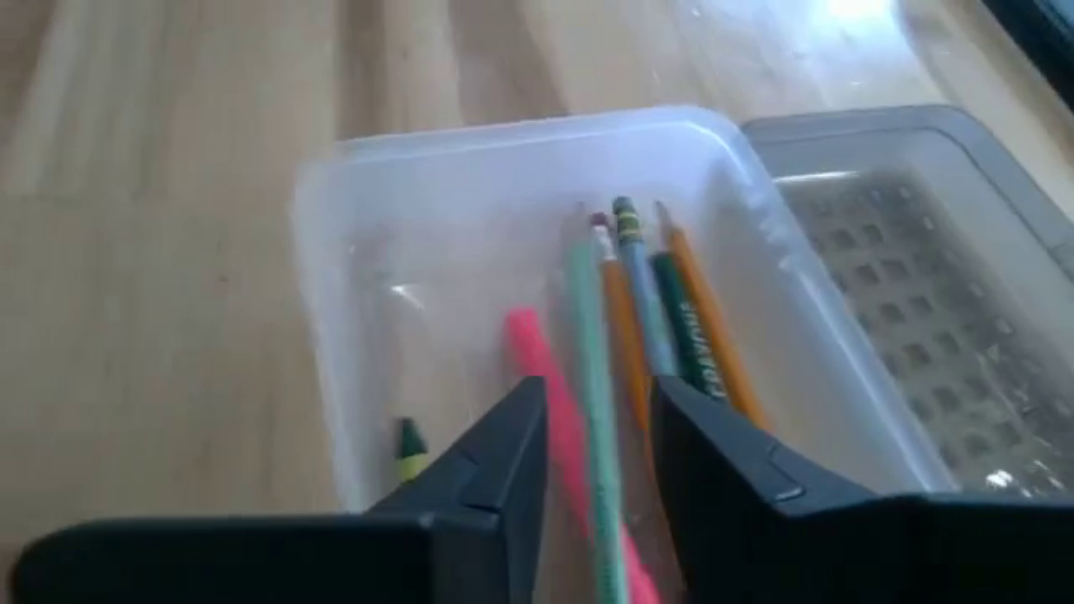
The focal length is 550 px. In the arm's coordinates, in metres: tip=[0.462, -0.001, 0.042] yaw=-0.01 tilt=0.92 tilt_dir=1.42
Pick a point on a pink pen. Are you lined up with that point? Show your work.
Pink pen: at (563, 421)
Spot straight below the gripper: (557, 454)
Gap right in the image: about 0.001 m
Gap up in the image: about 0.009 m
Image right, in the arm's axes = (cos(yaw), sin(yaw)) = (cos(-0.01), sin(-0.01)) = (1.000, -0.010)
Image up, in the arm's axes = (-sin(yaw), cos(yaw)) = (0.010, 1.000)
Move = gap right * image right + gap up * image up = 0.001 * (1.000, -0.010) + 0.009 * (0.010, 1.000) = (0.001, 0.009) m
Target = tip + move = (0.462, -0.001) + (0.001, 0.009) = (0.463, 0.008) m
Distance to move = sqrt(0.001^2 + 0.009^2) = 0.009 m
Lined up (within 0.02 m)? 0.009 < 0.02, so yes
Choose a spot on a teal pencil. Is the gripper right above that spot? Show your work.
Teal pencil: at (591, 378)
Spot straight below the gripper: (557, 454)
Gap right in the image: about 0.010 m
Gap up in the image: about 0.022 m
Image right, in the arm's axes = (cos(yaw), sin(yaw)) = (cos(-0.01), sin(-0.01)) = (1.000, -0.010)
Image up, in the arm's axes = (-sin(yaw), cos(yaw)) = (0.010, 1.000)
Move = gap right * image right + gap up * image up = 0.010 * (1.000, -0.010) + 0.022 * (0.010, 1.000) = (0.010, 0.022) m
Target = tip + move = (0.462, -0.001) + (0.010, 0.022) = (0.472, 0.021) m
Distance to move = sqrt(0.010^2 + 0.022^2) = 0.024 m
Lined up (within 0.02 m)? 0.024 >= 0.02, so no
